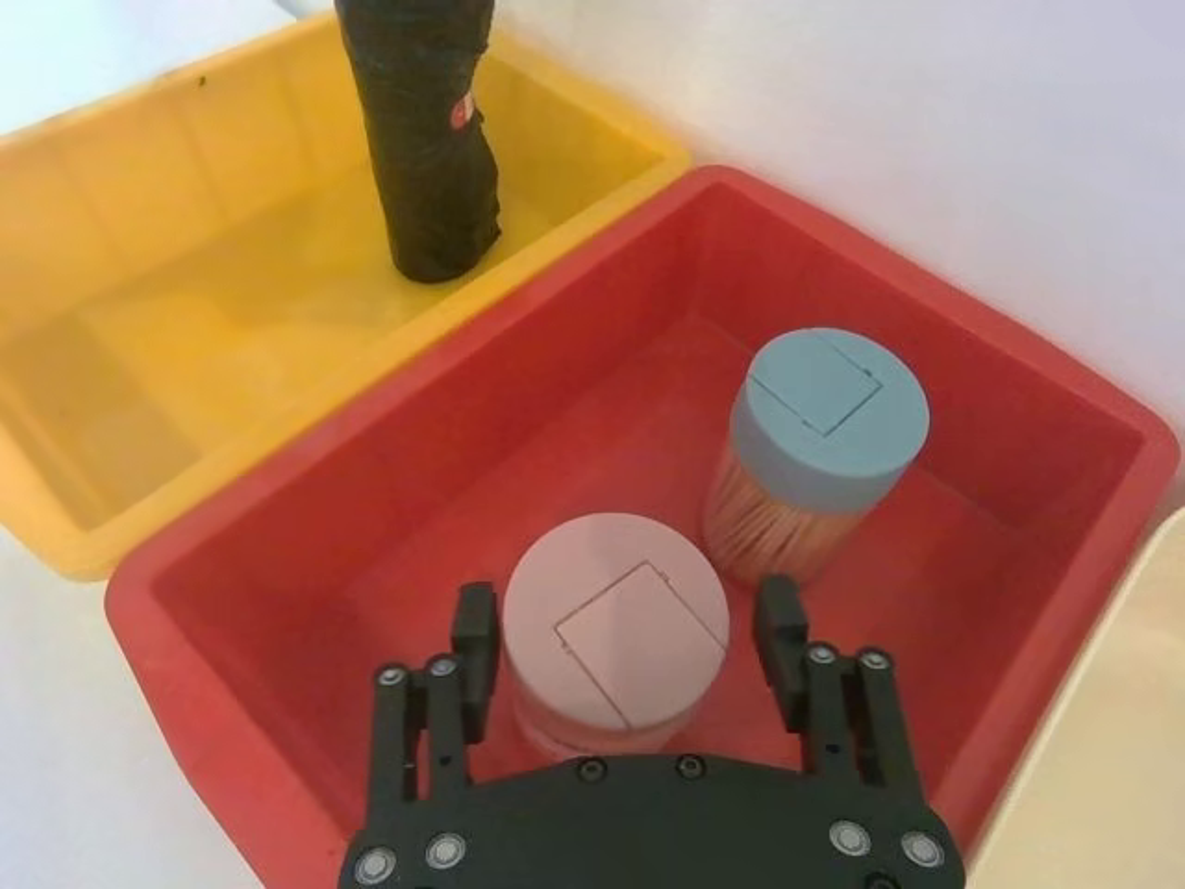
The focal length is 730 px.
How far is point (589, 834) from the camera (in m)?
0.102
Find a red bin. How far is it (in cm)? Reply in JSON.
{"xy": [243, 593], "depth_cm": 19.8}
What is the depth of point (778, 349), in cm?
20.1
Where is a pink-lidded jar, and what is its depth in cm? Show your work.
Position in the image: (611, 621)
Opposite edges: (512, 573), (718, 675)
Apparent size = √((718 − 512)² + (675 − 573)²) = 230 px
Physical size ≈ 4.9 cm
Distance from the camera = focal length × physical size ÷ apparent size = 730 × 4.9 ÷ 230 = 15.6 cm
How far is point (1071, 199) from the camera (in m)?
0.209
